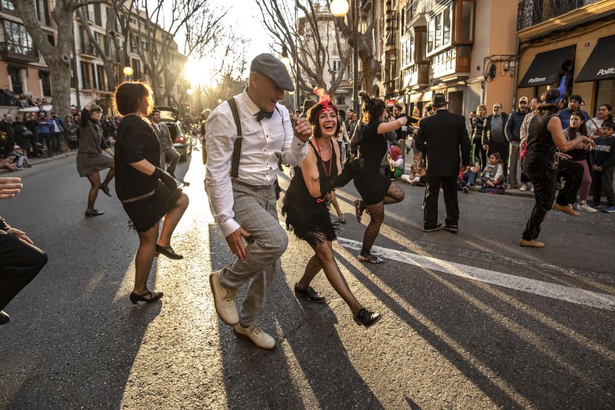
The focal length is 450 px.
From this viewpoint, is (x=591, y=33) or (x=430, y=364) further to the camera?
(x=591, y=33)

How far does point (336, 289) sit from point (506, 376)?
3.83ft

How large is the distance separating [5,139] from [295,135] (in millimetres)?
15364

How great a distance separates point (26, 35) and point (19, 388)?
1668 inches

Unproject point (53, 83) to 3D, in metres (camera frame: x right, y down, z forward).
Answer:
(-12.40, -5.91, 22.17)

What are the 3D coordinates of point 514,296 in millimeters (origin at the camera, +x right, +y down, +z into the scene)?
(1741, 771, 3824)

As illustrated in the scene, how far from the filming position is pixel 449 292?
3.92 metres

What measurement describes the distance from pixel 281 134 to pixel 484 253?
127 inches

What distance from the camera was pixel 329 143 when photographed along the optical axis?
359 centimetres

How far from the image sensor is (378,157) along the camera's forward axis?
5023 mm

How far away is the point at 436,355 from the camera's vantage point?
289cm

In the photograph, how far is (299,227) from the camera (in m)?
3.32

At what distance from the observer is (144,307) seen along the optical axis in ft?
12.3

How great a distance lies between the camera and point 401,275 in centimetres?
437

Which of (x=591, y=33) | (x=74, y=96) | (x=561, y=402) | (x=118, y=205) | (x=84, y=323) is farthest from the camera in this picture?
(x=74, y=96)

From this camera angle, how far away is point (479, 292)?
3914mm

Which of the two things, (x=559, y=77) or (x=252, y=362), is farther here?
(x=559, y=77)

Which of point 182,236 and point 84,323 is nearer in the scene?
point 84,323

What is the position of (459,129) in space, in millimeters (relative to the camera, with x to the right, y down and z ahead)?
(2090, -1038, 6242)

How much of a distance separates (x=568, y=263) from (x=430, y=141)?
240cm

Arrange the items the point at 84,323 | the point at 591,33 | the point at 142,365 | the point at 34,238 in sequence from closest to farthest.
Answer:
the point at 142,365, the point at 84,323, the point at 34,238, the point at 591,33

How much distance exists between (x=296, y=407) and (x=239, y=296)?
1625 mm

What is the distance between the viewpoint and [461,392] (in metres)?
2.51
